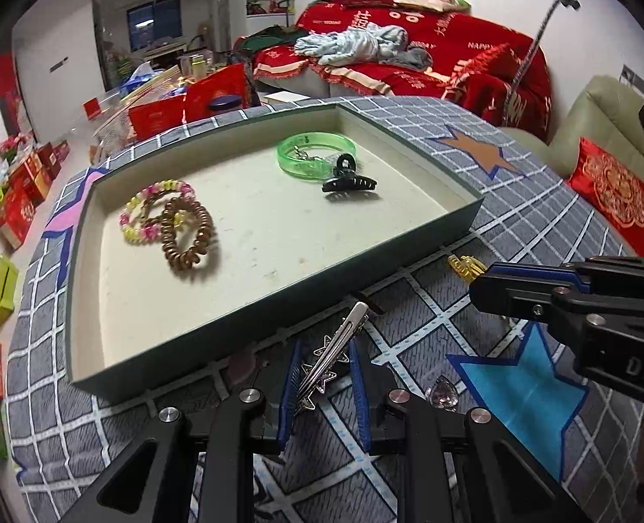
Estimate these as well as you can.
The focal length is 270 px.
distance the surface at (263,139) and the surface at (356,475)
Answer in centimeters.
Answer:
29.8
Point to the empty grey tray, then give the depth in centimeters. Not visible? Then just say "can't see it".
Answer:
can't see it
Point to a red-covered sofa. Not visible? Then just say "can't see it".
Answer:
(430,66)
